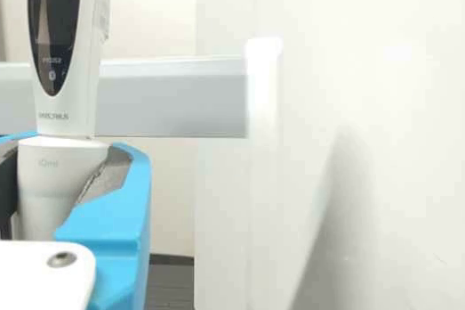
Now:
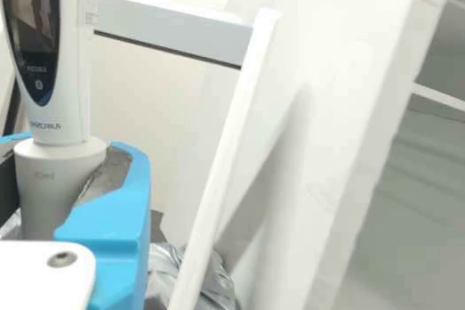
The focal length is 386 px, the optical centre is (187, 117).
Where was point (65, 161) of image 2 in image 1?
moved
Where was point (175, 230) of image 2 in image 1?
out of view
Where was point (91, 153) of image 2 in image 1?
moved
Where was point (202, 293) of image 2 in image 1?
out of view
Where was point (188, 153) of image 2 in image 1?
[204, 215]
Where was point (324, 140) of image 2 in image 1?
[409, 219]
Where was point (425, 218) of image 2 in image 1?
out of view
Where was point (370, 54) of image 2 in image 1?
[452, 77]
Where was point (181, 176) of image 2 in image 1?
[204, 245]
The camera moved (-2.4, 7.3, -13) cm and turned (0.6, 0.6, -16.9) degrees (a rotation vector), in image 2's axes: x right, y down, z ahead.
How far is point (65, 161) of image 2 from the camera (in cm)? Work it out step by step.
Same point in image 1: it moved, so can't triangulate
Depth ≈ 11.0 cm
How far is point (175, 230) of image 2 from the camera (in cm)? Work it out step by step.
Same point in image 1: out of view, so can't triangulate
Depth ≈ 61.3 cm
